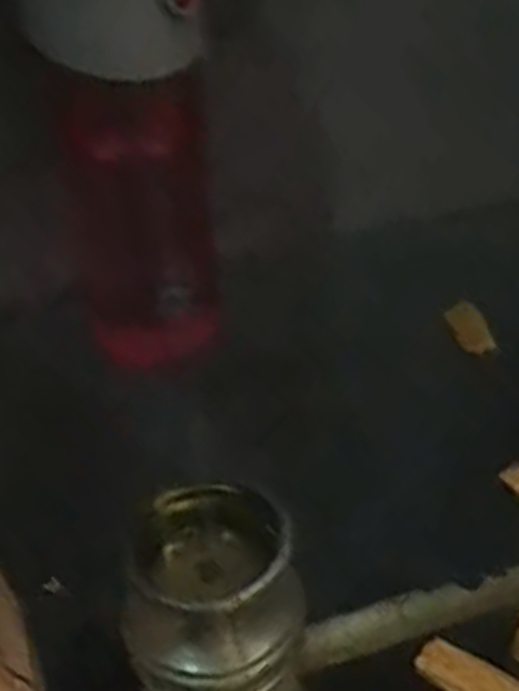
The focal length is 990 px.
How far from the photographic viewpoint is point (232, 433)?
0.600m

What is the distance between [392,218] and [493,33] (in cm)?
12.0

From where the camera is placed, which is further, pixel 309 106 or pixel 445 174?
pixel 445 174

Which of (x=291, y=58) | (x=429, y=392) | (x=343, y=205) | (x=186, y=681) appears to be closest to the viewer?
(x=186, y=681)

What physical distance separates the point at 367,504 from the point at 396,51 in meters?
0.290

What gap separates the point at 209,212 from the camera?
0.512m

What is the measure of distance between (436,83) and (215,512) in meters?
0.291

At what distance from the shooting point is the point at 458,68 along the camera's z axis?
57.8 cm

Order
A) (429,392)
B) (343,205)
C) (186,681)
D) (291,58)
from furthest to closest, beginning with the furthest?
1. (429,392)
2. (343,205)
3. (291,58)
4. (186,681)

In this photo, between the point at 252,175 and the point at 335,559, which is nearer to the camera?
the point at 252,175

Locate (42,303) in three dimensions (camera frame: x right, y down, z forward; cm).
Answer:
(-10.7, -2.1, 49.8)

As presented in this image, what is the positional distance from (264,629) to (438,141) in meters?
0.319

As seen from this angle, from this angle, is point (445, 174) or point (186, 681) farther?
point (445, 174)

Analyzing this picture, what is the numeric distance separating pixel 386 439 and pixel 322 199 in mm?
172

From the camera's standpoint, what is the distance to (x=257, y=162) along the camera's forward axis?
52.2cm

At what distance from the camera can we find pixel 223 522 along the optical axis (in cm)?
44.0

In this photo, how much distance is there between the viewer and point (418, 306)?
62.6cm

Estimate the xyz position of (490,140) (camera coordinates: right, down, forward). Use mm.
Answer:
(141, -126, 606)

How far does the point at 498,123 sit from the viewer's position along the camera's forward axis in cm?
60.1

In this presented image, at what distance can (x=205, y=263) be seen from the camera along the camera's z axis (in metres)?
0.527

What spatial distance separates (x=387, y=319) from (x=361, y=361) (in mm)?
31

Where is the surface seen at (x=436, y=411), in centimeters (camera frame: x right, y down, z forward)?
(11.8, 4.4, 65.1)

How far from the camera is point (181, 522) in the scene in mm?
439
